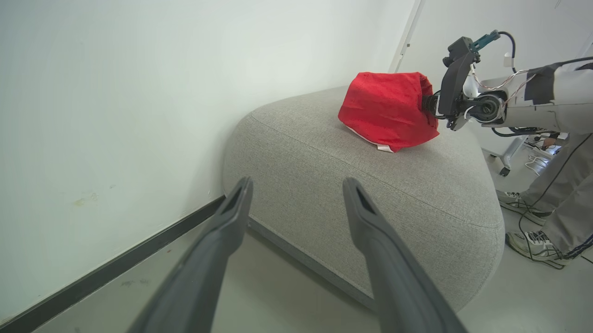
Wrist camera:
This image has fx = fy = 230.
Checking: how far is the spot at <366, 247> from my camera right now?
10.4 centimetres
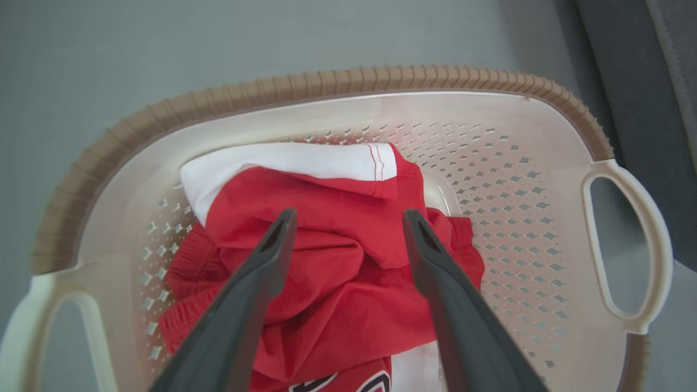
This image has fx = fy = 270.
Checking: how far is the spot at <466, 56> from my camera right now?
34.5 centimetres
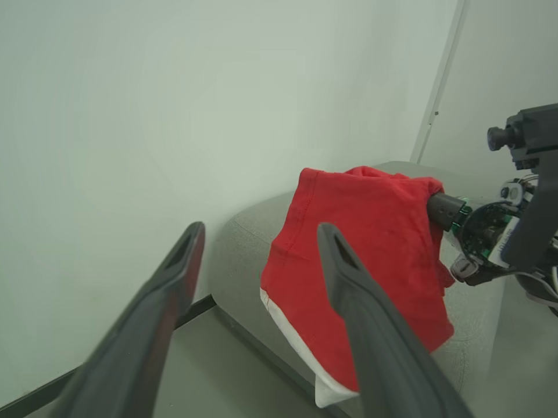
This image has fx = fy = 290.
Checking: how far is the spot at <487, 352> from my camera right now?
43.8 centimetres
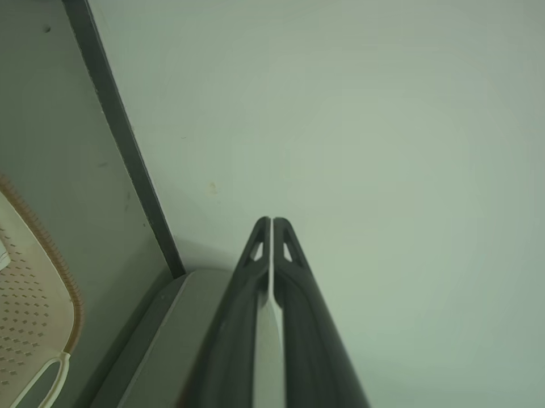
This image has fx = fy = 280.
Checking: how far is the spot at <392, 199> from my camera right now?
60.1 centimetres
